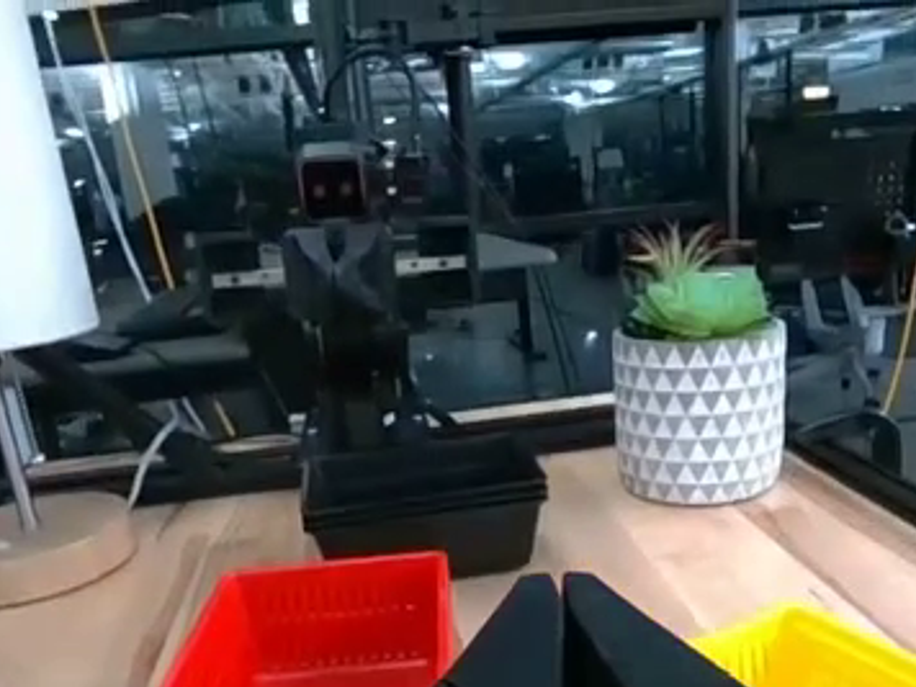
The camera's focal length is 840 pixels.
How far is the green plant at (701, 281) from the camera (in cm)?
60.1
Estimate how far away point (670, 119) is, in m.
3.696
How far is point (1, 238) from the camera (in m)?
0.514
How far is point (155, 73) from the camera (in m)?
3.241
